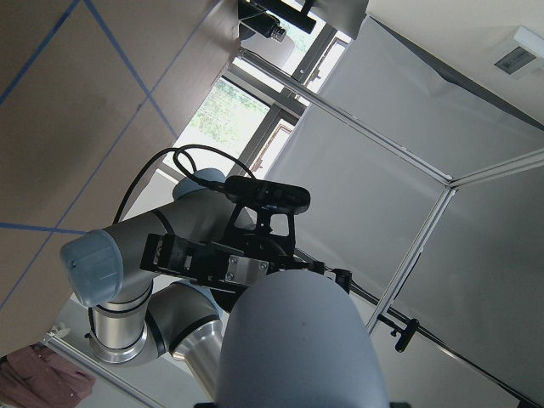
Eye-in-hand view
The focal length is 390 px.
Of the two, pixel (436, 178) and pixel (19, 240), the farther is pixel (436, 178).
The distance between the camera and pixel (331, 110) comes out to 1542 millimetres.
Of pixel (105, 177) and pixel (262, 340), the camera is farther from pixel (105, 177).
The 3D distance between pixel (331, 110) and pixel (19, 240) comes to 1139 millimetres.
The distance between the lens and pixel (321, 295) is 197 millimetres.
